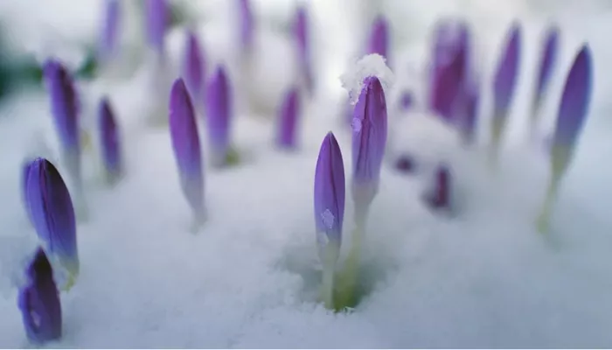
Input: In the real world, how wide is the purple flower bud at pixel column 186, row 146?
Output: 0.008 m
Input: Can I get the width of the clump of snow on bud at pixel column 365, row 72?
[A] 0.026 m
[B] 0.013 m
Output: [B] 0.013 m
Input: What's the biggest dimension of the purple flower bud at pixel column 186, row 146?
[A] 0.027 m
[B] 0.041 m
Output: [B] 0.041 m
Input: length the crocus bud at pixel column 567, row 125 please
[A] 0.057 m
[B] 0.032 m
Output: [A] 0.057 m
